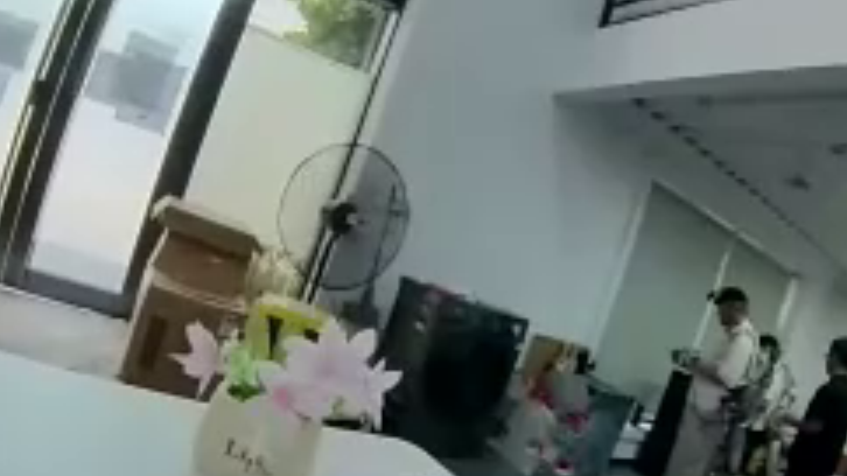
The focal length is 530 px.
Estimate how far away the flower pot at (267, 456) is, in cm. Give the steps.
Actual size: about 11.5 cm
Opposite edges: (201, 430), (317, 457)
Apparent size = sqrt((317 - 201)^2 + (457 - 430)^2) = 119 px
Depth = focal length * actual size / apparent size = 530 * 11.5 / 119 = 51.2 cm
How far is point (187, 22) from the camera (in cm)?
287.9
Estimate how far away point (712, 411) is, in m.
3.57
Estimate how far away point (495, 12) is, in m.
3.26
